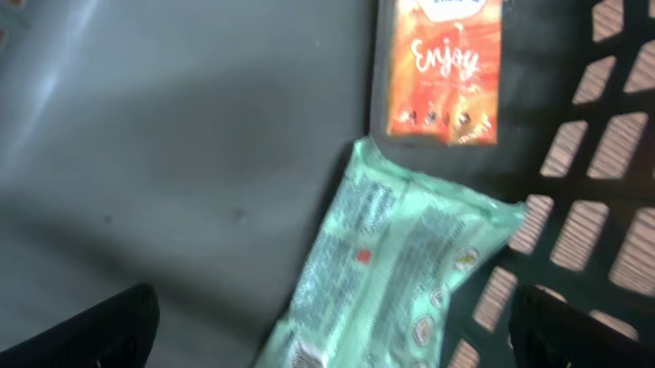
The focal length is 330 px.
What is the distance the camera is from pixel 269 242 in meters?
0.159

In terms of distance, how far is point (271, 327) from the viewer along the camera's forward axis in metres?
0.160

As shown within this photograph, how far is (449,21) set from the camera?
0.444 ft

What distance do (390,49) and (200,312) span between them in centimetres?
14.7

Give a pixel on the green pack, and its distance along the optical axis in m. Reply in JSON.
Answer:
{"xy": [384, 265], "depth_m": 0.137}

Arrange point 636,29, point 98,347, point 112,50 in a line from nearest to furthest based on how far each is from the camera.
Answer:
1. point 98,347
2. point 636,29
3. point 112,50

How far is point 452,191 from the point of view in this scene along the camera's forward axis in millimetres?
138

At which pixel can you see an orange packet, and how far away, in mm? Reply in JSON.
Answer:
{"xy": [442, 67], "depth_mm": 135}

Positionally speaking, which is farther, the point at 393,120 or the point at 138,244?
the point at 138,244

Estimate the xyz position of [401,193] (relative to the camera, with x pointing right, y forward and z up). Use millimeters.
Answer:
(30, 135, -3)

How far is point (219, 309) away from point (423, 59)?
0.145 m

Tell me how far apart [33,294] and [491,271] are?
0.682ft

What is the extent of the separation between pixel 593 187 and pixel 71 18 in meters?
0.225

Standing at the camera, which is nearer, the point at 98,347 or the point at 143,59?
the point at 98,347

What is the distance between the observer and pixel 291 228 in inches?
6.25

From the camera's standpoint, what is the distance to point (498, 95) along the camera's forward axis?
6.37 inches

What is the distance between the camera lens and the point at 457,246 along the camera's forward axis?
0.449ft

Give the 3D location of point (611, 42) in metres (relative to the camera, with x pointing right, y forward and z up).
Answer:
(0.119, 0.139, 0.060)

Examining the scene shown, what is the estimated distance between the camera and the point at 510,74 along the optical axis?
163mm
